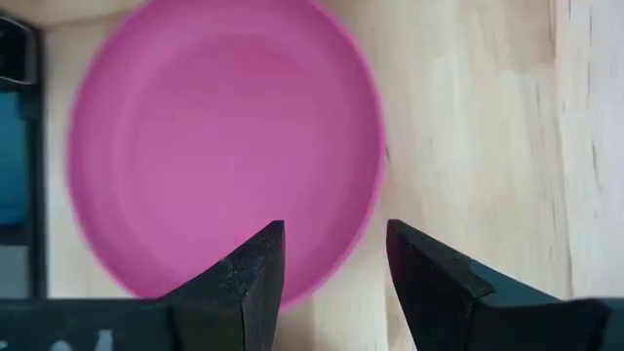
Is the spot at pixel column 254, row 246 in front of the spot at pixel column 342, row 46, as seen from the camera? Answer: yes
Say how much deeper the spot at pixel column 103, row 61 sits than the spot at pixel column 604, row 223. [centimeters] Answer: roughly 4.1 cm
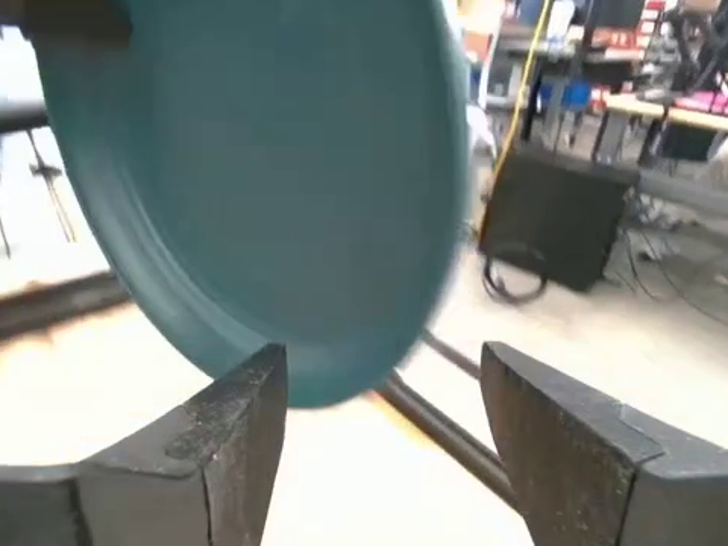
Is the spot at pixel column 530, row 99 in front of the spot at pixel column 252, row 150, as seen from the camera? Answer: no
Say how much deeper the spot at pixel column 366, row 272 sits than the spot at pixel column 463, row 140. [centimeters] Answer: roughly 3.7 cm
